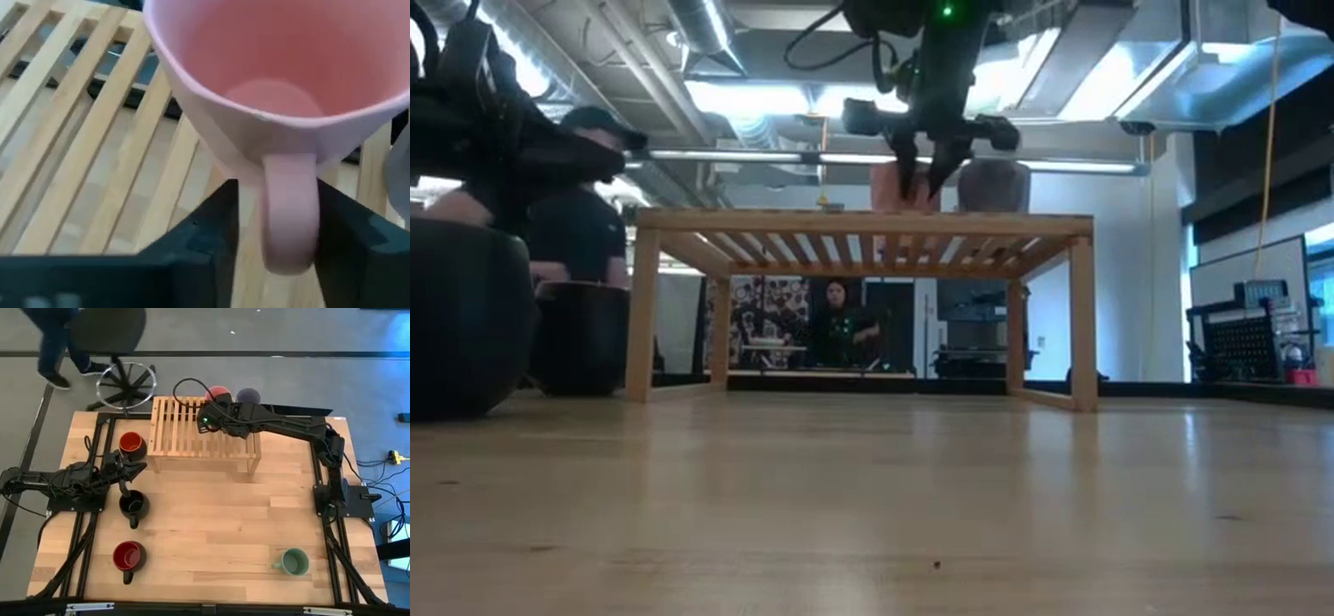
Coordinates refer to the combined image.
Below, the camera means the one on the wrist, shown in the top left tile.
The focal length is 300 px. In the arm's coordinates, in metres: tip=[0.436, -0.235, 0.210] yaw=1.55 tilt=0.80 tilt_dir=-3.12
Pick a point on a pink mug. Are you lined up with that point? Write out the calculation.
Pink mug: at (297, 50)
Spot straight below the gripper: (271, 193)
Error right in the picture: about 0.015 m
Error up in the picture: about 0.065 m
Picture right, in the arm's axes = (cos(yaw), sin(yaw)) = (cos(1.55), sin(1.55)) = (0.021, 1.000)
Picture up, in the arm's axes = (-sin(yaw), cos(yaw)) = (-1.000, 0.021)
Move = error right * picture right + error up * picture up = 0.015 * (0.021, 1.000) + 0.065 * (-1.000, 0.021) = (-0.065, 0.016) m
Goal = tip + move = (0.436, -0.235) + (-0.065, 0.016) = (0.371, -0.219) m
Distance to move = sqrt((-0.065)^2 + 0.016^2) = 0.067 m
Lined up (within 0.02 m)? 0.067 >= 0.02, so no
